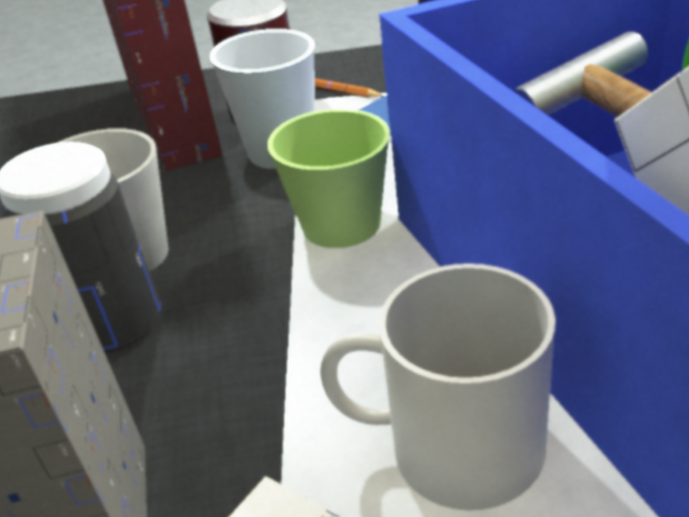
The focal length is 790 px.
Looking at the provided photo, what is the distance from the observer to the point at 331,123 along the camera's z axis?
2.072 feet

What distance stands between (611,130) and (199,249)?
1.180 feet

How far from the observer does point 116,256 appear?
20.23 inches

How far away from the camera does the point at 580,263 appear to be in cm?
38.9

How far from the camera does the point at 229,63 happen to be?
0.716 metres

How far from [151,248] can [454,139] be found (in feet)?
0.840

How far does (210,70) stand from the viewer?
35.99 inches

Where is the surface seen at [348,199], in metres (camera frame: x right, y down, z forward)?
(0.003, -0.044, 0.581)

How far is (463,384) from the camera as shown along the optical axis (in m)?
0.356

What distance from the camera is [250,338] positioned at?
1.791 feet

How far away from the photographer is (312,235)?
2.024ft

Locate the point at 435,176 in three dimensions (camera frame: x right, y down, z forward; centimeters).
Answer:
(6.2, -5.6, 53.5)

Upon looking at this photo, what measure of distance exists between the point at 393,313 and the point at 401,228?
0.734 feet

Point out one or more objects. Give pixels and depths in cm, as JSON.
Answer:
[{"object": "pencil", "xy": [345, 88], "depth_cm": 82.4}, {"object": "mug", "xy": [460, 418], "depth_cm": 37.1}, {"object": "jar", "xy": [87, 235], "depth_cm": 49.3}, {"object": "cup", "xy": [333, 192], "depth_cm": 57.3}]
